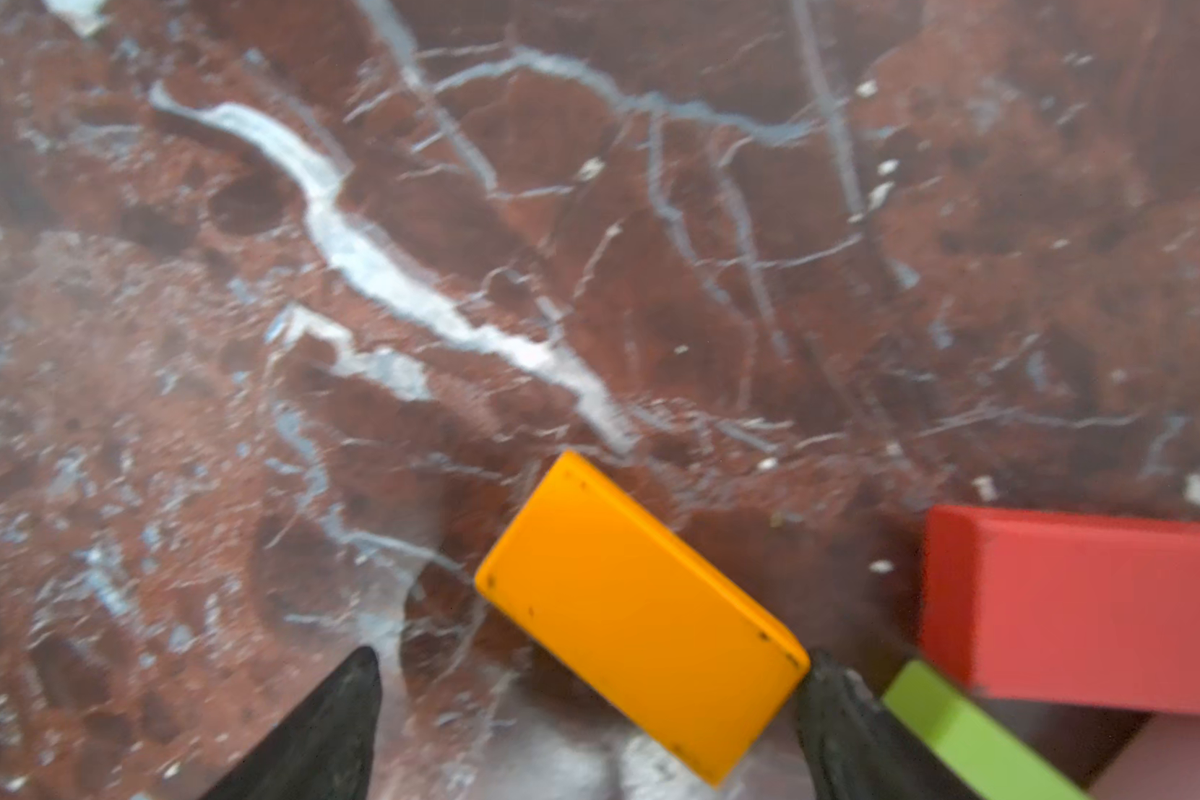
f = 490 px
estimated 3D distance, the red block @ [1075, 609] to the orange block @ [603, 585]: 8.3 centimetres
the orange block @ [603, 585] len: 5.8 centimetres
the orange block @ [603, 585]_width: 3.0 centimetres
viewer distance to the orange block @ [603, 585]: 9.0 centimetres
